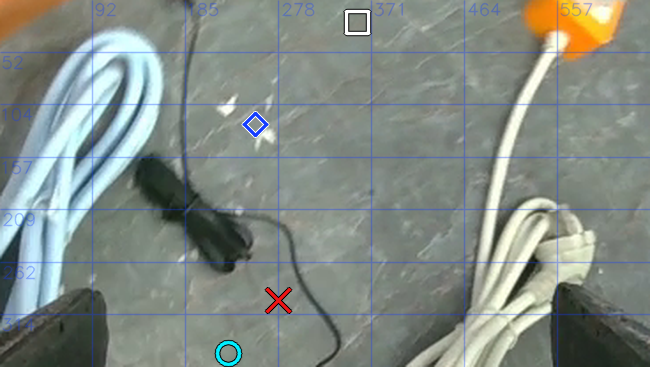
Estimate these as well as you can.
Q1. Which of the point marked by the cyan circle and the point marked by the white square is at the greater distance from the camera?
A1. point marked by the white square

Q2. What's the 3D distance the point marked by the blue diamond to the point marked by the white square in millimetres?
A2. 92

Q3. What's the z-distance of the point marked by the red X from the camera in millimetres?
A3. 366

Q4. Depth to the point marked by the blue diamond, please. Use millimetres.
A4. 381

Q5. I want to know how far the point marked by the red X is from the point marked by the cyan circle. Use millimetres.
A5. 35

